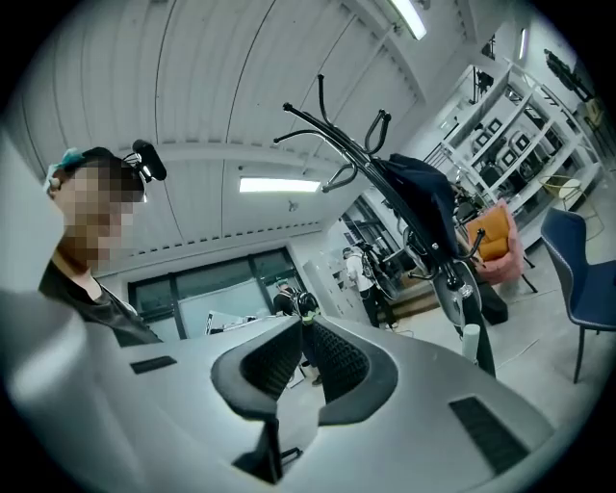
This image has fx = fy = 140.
Operator: What's the camera depth reading for the surface at (420, 287)? Reply in plain English.
Robot: It's about 2.23 m away.
Operator: Which is at a greater distance from the camera, the surface at (436, 260) or the surface at (334, 207)? Reply in plain English.
Robot: I'd go with the surface at (334, 207).
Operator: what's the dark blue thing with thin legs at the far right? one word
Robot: Chair
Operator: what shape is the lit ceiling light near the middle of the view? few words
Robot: long thin rectangle
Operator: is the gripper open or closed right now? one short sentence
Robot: The gripper is open.
Operator: I'm trying to tell which is farther from the camera, the spot located at (423, 208) or the surface at (273, 151). Reply in plain English.
Robot: The surface at (273, 151), it's more distant.
Operator: depth from camera for the surface at (392, 127)
Reply in plain English.
Robot: Estimated at 2.01 m.
